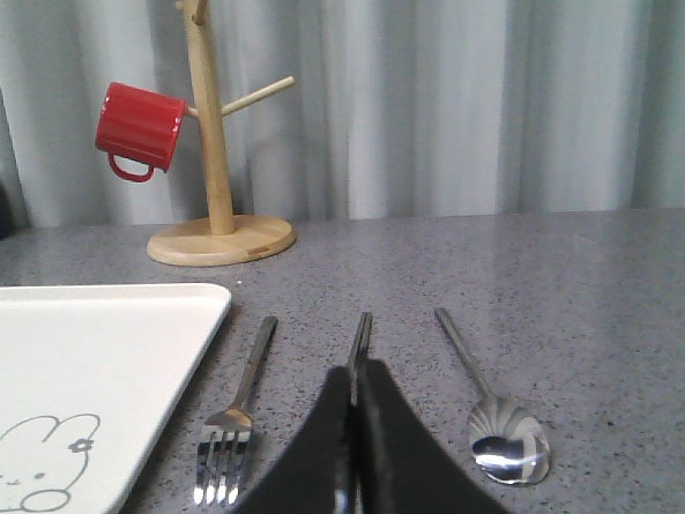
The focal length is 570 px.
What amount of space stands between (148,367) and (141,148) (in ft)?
0.791

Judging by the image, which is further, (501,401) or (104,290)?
(104,290)

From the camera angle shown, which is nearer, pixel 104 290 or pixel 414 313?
pixel 414 313

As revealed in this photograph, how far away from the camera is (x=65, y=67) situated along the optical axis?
2.125ft

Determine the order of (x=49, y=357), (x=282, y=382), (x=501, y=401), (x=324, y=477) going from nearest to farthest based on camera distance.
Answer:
1. (x=324, y=477)
2. (x=501, y=401)
3. (x=282, y=382)
4. (x=49, y=357)

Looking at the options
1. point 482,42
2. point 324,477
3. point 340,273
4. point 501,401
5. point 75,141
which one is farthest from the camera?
point 75,141

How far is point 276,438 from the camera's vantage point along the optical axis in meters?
0.288

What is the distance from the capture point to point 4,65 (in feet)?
2.067

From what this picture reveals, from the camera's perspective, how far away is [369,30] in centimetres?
59.8

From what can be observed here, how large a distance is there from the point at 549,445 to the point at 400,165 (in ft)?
1.423

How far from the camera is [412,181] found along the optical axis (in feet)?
2.206

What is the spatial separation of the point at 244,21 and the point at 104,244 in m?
0.279

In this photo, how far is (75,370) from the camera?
357 millimetres

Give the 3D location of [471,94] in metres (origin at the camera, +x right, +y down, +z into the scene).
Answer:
(0.144, -0.181, 0.631)

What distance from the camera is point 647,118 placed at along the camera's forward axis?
25.46 inches

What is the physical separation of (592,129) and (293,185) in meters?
0.345

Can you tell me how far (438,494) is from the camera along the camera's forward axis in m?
0.069

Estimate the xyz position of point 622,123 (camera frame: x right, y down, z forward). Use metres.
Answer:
(0.312, -0.150, 0.636)

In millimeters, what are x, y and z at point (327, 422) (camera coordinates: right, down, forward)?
(-2, 26, 89)

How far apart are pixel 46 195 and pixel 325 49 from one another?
0.370m

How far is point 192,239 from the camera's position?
0.573 m

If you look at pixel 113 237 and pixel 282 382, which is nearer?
pixel 282 382

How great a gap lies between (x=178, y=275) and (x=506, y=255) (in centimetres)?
30.1
